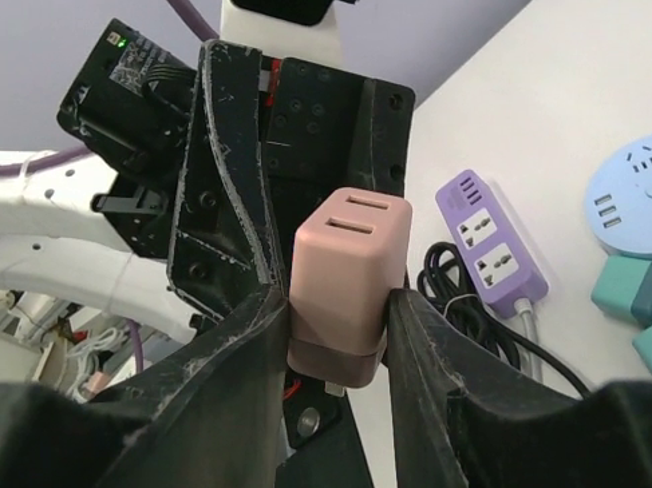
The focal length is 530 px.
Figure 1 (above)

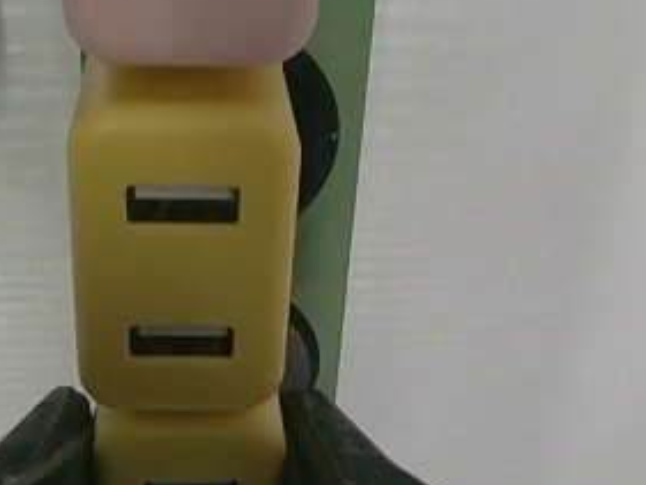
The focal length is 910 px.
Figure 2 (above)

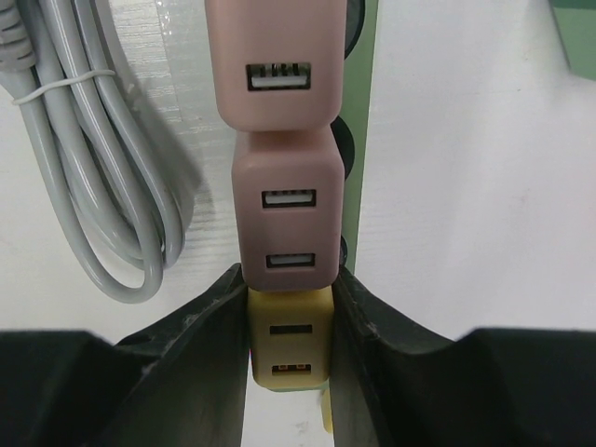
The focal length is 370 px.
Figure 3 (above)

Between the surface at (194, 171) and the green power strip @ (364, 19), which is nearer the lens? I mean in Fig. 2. the surface at (194, 171)
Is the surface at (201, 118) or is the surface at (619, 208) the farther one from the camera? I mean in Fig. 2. the surface at (619, 208)
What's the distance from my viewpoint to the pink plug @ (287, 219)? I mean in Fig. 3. 85 millimeters
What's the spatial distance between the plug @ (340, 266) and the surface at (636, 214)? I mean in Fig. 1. 334 millimeters
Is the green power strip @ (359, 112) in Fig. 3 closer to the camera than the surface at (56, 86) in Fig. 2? yes
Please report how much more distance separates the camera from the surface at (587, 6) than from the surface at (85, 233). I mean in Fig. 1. 191 millimeters
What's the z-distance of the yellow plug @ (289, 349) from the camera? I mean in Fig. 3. 111 millimeters
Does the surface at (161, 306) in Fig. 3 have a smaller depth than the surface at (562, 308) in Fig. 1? yes
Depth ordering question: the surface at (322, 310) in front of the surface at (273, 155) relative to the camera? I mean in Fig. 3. no
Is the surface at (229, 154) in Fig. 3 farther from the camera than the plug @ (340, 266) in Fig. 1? yes
